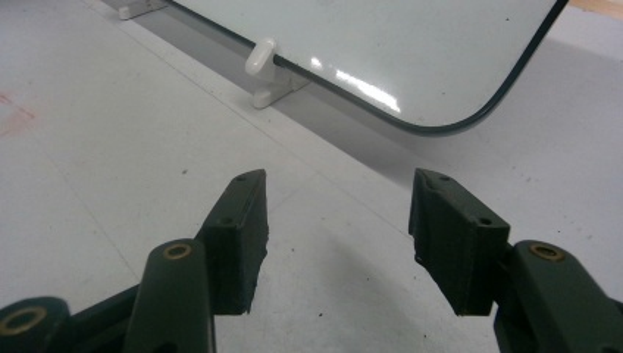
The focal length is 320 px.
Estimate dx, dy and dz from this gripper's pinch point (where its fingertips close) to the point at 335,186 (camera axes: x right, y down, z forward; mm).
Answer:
(4, -2, 49)

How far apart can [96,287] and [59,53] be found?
198 millimetres

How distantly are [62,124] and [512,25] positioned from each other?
23.8cm

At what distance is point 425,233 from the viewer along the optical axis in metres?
0.089

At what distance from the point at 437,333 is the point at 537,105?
0.163 m

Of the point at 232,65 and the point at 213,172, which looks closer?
the point at 213,172

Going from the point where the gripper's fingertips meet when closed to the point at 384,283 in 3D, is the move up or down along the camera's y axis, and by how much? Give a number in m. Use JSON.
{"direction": "down", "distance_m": 0.037}

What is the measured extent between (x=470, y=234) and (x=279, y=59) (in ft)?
0.465

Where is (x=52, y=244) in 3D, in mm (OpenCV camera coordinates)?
(-114, 30, 140)

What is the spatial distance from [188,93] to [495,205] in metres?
0.189

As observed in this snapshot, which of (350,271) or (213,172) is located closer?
(350,271)

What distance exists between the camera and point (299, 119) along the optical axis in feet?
0.627

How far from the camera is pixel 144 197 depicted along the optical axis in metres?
0.156

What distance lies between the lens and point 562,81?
21.6cm

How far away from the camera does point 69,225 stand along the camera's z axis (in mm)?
146

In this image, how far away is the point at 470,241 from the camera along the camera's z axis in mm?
70

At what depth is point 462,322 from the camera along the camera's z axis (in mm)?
121

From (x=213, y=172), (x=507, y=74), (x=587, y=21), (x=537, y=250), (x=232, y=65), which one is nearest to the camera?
(x=537, y=250)

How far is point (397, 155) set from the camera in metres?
0.174

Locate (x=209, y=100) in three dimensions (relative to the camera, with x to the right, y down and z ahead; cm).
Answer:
(-6.4, -4.8, 20.2)

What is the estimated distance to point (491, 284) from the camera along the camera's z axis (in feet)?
0.234

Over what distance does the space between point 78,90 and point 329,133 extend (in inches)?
6.61

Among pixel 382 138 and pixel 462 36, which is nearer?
pixel 462 36

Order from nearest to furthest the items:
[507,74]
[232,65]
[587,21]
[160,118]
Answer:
[507,74]
[160,118]
[232,65]
[587,21]

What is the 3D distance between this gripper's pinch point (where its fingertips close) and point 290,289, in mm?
46

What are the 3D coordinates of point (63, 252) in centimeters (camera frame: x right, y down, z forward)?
(-10.8, 3.3, 13.8)

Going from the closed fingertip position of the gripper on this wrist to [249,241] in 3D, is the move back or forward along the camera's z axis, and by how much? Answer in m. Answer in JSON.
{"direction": "back", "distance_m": 0.036}
